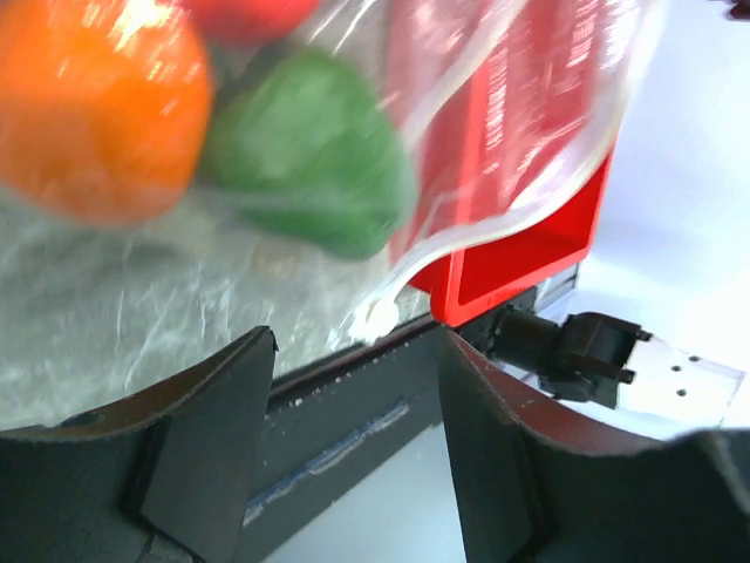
the pepper seen at column 113, row 140 distance (gripper tips): 3.4in
